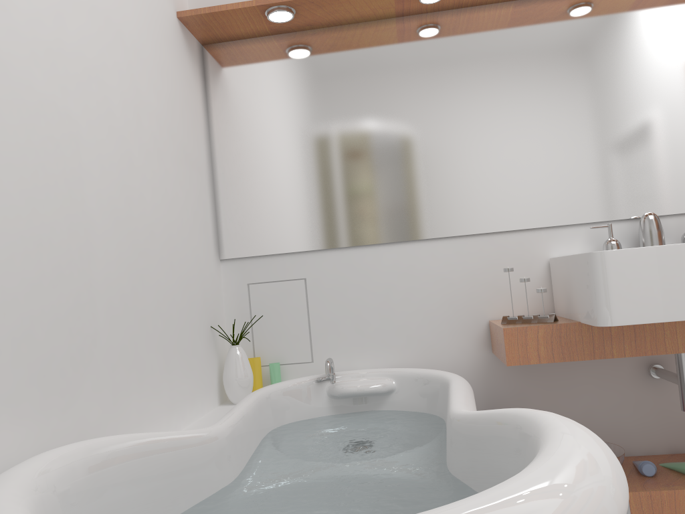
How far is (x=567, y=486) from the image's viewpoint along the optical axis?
67 cm

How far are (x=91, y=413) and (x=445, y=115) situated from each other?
1633mm

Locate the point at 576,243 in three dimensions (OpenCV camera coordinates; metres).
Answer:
(0.88, -0.05, 2.24)

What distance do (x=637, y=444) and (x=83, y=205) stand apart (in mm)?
2042

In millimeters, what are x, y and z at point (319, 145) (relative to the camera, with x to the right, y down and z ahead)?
(-92, -444, 2363)

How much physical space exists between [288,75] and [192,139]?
486 mm

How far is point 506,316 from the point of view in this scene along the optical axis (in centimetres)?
208

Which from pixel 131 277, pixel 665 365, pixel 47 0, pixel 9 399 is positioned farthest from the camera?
pixel 665 365

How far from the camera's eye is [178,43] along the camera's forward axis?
2169 mm

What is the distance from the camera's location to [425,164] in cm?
231

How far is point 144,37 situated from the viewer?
1872mm

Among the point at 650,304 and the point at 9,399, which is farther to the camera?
the point at 650,304

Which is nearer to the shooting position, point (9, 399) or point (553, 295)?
point (9, 399)

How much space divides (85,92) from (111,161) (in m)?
0.19

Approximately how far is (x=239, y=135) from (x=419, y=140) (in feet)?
2.37

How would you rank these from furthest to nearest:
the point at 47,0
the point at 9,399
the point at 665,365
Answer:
the point at 665,365, the point at 47,0, the point at 9,399

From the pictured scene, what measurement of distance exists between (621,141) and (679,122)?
22 cm

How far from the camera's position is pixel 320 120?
237cm

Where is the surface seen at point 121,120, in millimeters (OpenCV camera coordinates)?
(-619, -383, 1660)

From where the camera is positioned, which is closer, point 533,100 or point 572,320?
point 572,320

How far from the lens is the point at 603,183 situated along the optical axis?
223cm

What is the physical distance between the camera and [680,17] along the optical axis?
2217 millimetres

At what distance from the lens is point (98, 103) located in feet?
5.04
